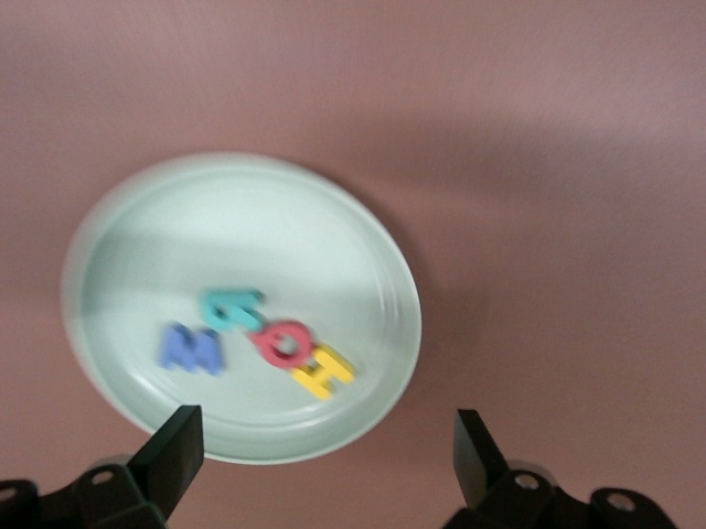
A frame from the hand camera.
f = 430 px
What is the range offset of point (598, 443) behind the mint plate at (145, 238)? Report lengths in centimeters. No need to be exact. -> 8 cm
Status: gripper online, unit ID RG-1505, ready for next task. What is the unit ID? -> The unit ID is RG-1505.
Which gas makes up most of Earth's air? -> Nitrogen
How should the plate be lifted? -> By the rim, keeping it level
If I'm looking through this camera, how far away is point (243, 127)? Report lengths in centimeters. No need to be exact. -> 23 cm
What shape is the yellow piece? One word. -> H
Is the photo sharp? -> No, it's somewhat blurry
